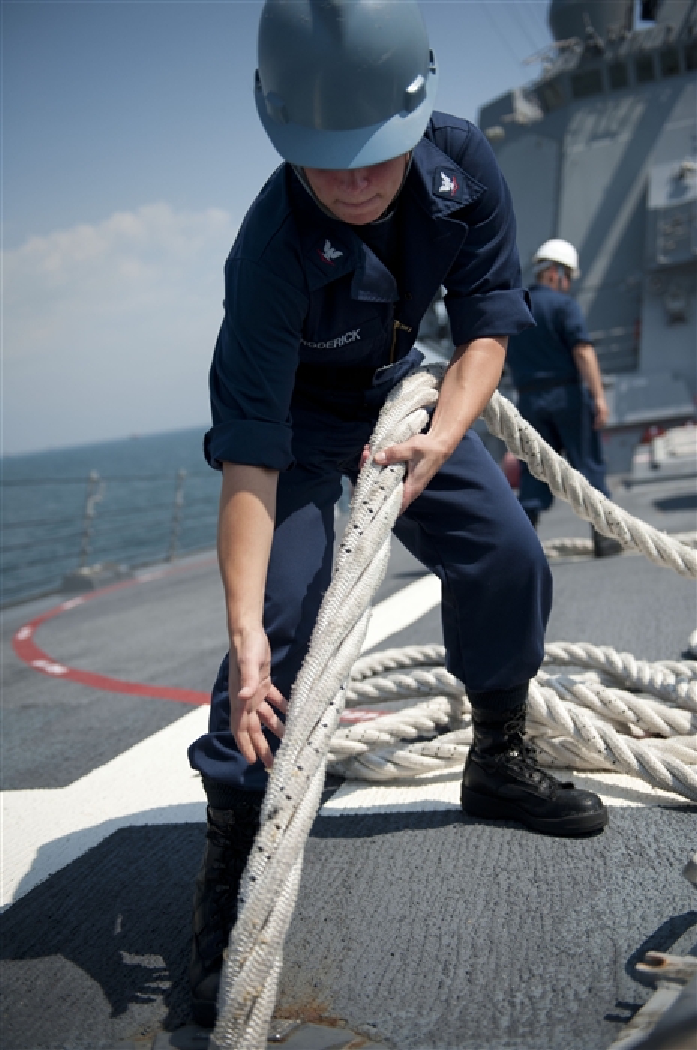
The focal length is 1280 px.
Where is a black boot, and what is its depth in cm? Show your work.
Pixel: (219, 899)
Edge pixels: (198, 1022), (237, 806)
Size in pixels = √((237 − 198)² + (1022 − 806)²) = 219 px
Real size ≈ 31.3 cm
Depth = focal length × real size ÷ size in pixels = 1280 × 31.3 ÷ 219 = 182.9 cm
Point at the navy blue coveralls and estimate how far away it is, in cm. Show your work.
Pixel: (339, 390)
Edge pixels: (261, 786), (435, 114)
Size in pixels = √((435 − 261)² + (786 − 114)²) = 694 px
Real size ≈ 105.3 cm
Depth = focal length × real size ÷ size in pixels = 1280 × 105.3 ÷ 694 = 194.2 cm
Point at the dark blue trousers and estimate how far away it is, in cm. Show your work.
Pixel: (435, 534)
Edge pixels: (222, 663), (528, 522)
Size in pixels = √((528 − 222)² + (663 − 522)²) = 337 px
Real size ≈ 53.7 cm
Depth = focal length × real size ÷ size in pixels = 1280 × 53.7 ÷ 337 = 204.0 cm
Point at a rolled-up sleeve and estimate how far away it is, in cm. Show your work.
Pixel: (486, 257)
Edge pixels: (477, 129), (487, 335)
Size in pixels = √((487 − 477)² + (335 − 129)²) = 206 px
Real size ≈ 31.5 cm
Depth = focal length × real size ÷ size in pixels = 1280 × 31.5 ÷ 206 = 195.7 cm
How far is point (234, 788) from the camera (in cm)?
183.3
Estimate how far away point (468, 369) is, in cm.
192.9
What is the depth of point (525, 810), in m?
2.06
